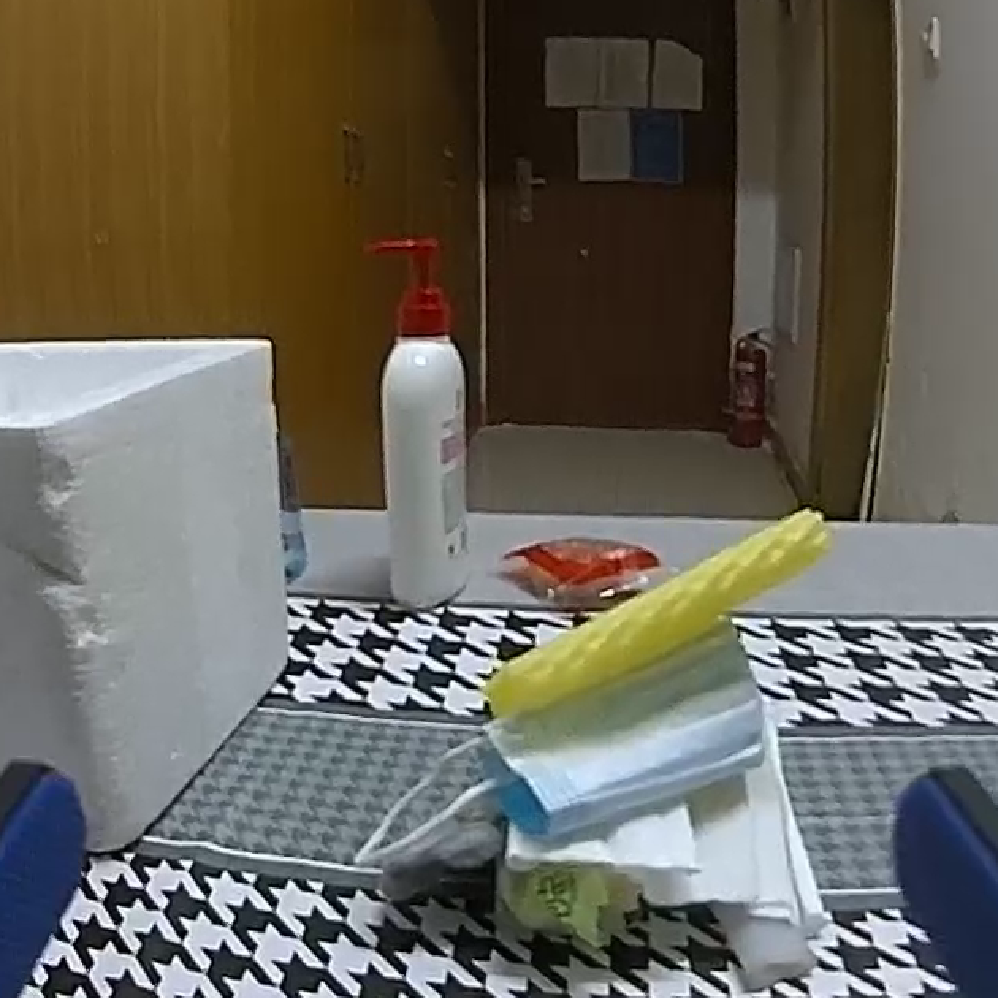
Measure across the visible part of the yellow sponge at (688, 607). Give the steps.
Physical span ≈ 12.1 cm
Edge pixels: (489, 711), (831, 533)
Span in the image = √((831 − 489)² + (711 − 533)²) = 386 px
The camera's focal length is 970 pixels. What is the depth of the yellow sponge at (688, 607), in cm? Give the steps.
Depth = focal length × physical span / span in the image = 970 × 12.1 / 386 = 30.4 cm
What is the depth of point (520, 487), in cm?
334.1
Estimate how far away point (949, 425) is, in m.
1.672
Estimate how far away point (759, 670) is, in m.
0.459
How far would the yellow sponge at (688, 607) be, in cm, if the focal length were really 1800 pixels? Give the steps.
Depth = focal length × physical span / span in the image = 1800 × 12.1 / 386 = 56.4 cm
